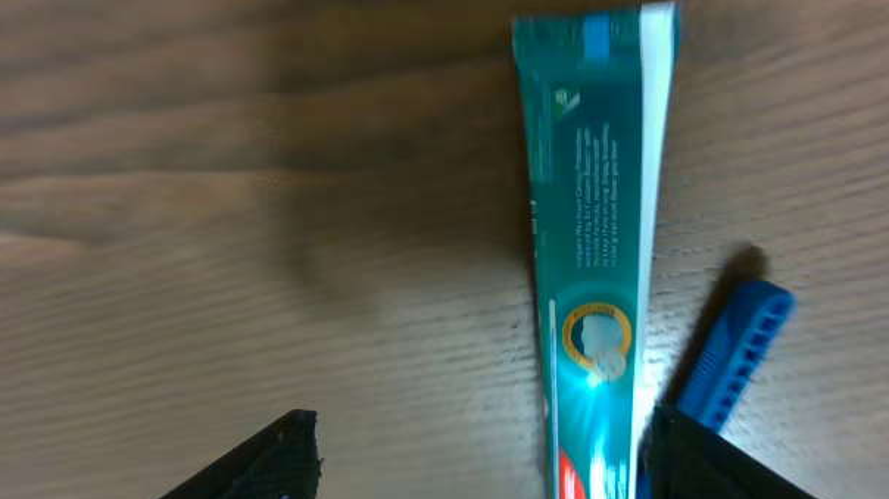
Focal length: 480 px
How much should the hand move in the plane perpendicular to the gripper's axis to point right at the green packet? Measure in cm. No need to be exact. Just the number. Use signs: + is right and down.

3, -7

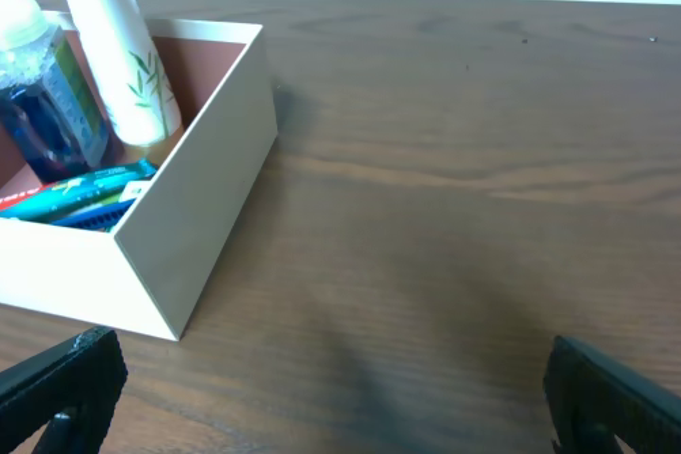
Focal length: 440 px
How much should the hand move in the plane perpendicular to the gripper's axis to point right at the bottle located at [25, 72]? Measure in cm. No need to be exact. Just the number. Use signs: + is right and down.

-18, -4

